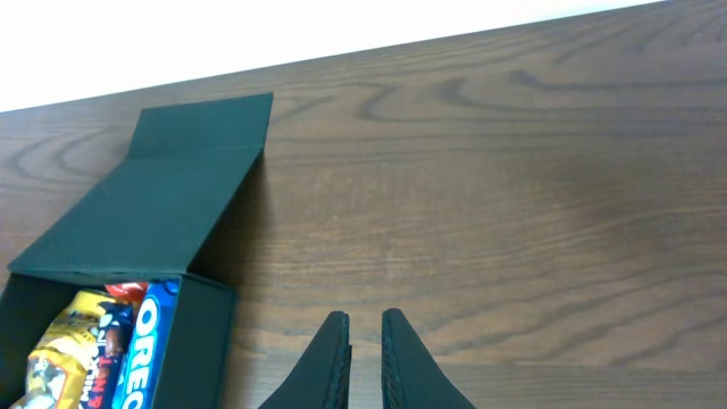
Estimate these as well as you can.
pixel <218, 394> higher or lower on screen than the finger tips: lower
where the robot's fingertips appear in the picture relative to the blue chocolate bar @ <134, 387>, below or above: above
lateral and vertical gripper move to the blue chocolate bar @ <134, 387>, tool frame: 17.2 cm left, 17.2 cm down
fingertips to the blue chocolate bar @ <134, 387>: 27.2 cm
